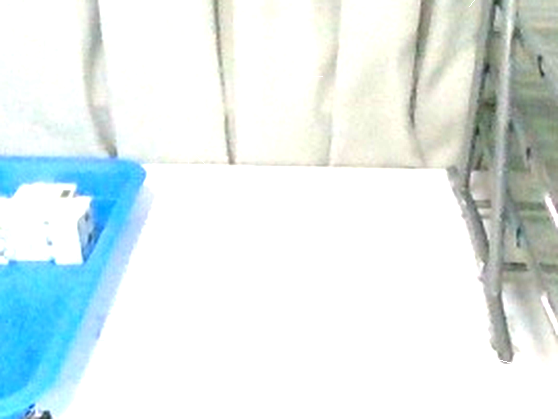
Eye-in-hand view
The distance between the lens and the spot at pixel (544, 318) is 56.9 centimetres.
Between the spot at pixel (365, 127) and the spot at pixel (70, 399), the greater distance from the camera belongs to the spot at pixel (365, 127).
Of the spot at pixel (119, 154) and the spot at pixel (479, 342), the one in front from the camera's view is the spot at pixel (479, 342).
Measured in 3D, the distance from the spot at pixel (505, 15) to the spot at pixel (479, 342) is 21.1 centimetres.
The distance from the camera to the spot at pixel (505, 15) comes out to 52.0 centimetres.
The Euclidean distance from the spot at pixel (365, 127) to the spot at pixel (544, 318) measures 25.7 centimetres.
